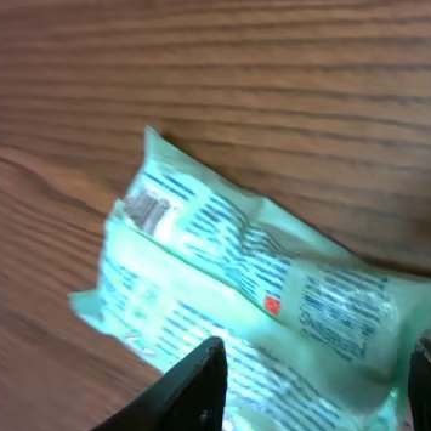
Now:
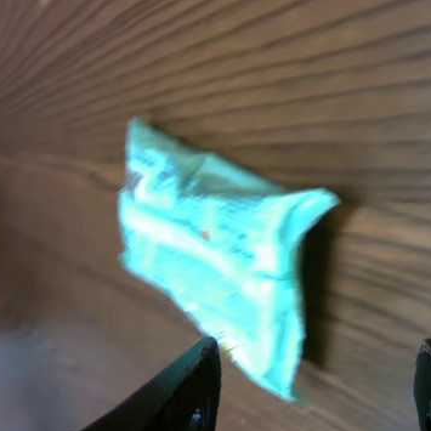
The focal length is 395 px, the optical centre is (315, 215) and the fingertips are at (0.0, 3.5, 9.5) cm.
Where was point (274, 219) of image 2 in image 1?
[401, 311]
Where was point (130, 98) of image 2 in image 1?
[135, 98]
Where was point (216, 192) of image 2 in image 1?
[303, 256]
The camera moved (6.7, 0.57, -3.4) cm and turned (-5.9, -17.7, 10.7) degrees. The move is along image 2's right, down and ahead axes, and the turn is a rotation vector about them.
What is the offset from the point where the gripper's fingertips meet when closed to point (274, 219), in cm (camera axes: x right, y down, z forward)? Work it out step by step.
Match in image 1: (401, 311)
Lens distortion: small
Corrected for the turn = (401, 311) rotated by (5.9, 17.7, -10.7) degrees = (554, 247)
Disparity in x = 554 − 274 = 280 px
Pixels from centre = 554 − 315 = 239 px
Depth = (focal length × move right − pixels from centre × move ahead) ÷ disparity = (395 × 6.7 − 239 × (-3.4)) ÷ 280 = (2646.5 − (-812.6)) ÷ 280 = 3459.1 ÷ 280 = 12.4 cm
Right of the camera = (x − centre x) × depth ÷ focal length = (274 − 315) × 12.4 ÷ 395 = -1.3 cm
Down from the camera = (y − centre y) × depth ÷ focal length = (219 − 215) × 12.4 ÷ 395 = 0.1 cm
Offset = (right, down, depth) − fingertips = (-1.3, 0.1, 12.4) − (0.0, 3.5, 9.5) = (-1.3, -3.4, 2.9) cm
Would closing now pinch that exact spot? no
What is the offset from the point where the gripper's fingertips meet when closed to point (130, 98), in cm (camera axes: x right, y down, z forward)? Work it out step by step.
Match in image 1: (135, 98)
Lens distortion: small
Corrected for the turn = (135, 98) rotated by (5.9, 17.7, -10.7) degrees = (244, 88)
Disparity in x = 244 − 130 = 114 px
Pixels from centre = 244 − 315 = -71 px
Depth = (focal length × move right − pixels from centre × move ahead) ÷ disparity = (395 × 6.7 − (-71) × (-3.4)) ÷ 114 = (2646.5 − 241.4) ÷ 114 = 2405.1 ÷ 114 = 21.1 cm
Right of the camera = (x − centre x) × depth ÷ focal length = (130 − 315) × 21.1 ÷ 395 = -9.9 cm
Down from the camera = (y − centre y) × depth ÷ focal length = (98 − 215) × 21.1 ÷ 395 = -6.2 cm
Offset = (right, down, depth) − fingertips = (-9.9, -6.2, 21.1) − (0.0, 3.5, 9.5) = (-9.9, -9.7, 11.6) cm
Would closing now pinch that exact spot? no
